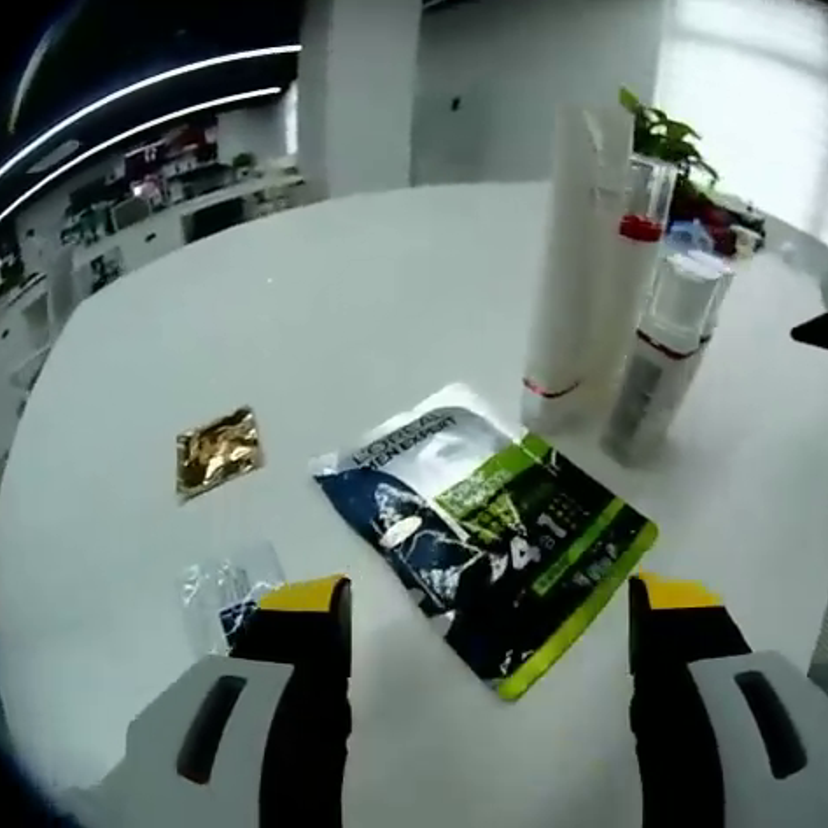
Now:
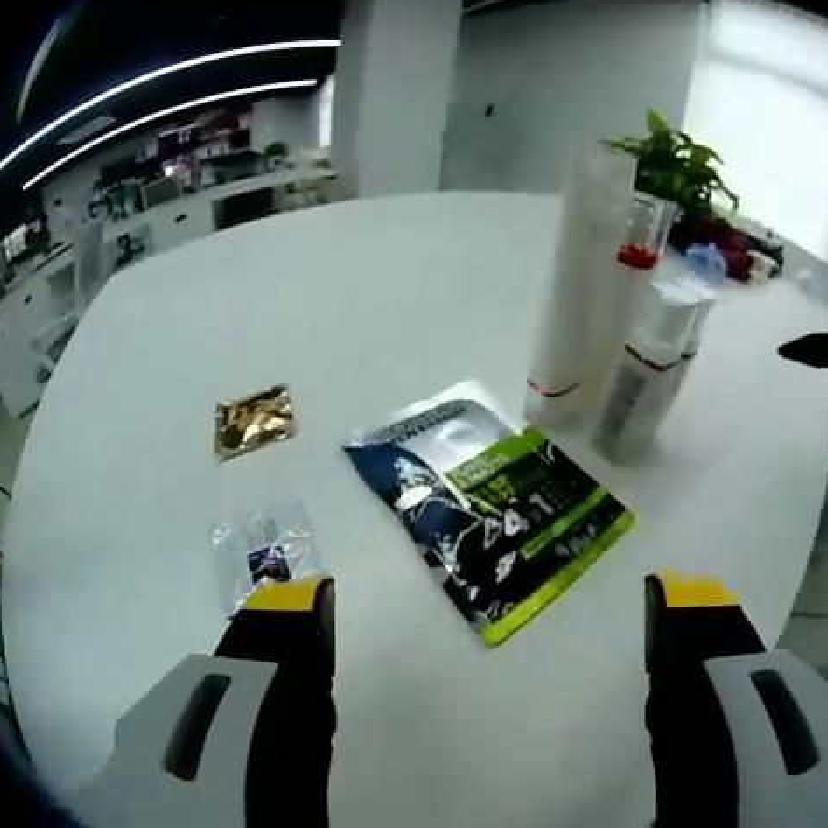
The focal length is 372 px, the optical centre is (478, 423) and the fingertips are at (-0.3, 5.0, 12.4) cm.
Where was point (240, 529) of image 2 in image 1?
[210, 582]
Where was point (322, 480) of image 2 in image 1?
[294, 517]
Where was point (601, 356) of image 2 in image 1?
[606, 346]
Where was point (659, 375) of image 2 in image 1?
[676, 364]
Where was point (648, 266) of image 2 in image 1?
[653, 239]
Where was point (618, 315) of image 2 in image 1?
[623, 298]
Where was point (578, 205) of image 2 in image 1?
[575, 169]
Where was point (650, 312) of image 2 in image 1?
[664, 291]
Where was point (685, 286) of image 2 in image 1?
[701, 259]
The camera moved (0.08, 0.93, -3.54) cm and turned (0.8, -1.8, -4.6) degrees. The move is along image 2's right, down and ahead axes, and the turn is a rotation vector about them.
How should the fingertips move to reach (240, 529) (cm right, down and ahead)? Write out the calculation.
In image 1: (210, 582)
Lens distortion: too large to triangulate
Estimated depth ≈ 17.6 cm
Right of the camera ≈ -13.7 cm
Down from the camera ≈ 6.2 cm
From the fingertips = (right, down, depth) - fingertips = (-13.7, 6.2, 17.6) - (-0.3, 5.0, 12.4) = (-13.4, 1.2, 5.2) cm
Would the fingertips close on that exact spot? no
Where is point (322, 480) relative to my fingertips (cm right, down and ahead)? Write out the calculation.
In image 1: (294, 517)
Lens distortion: too large to triangulate
Estimated depth ≈ 21.1 cm
Right of the camera ≈ -9.5 cm
Down from the camera ≈ 3.5 cm
From the fingertips = (right, down, depth) - fingertips = (-9.5, 3.5, 21.1) - (-0.3, 5.0, 12.4) = (-9.2, -1.5, 8.7) cm
Would the fingertips close on that exact spot? no
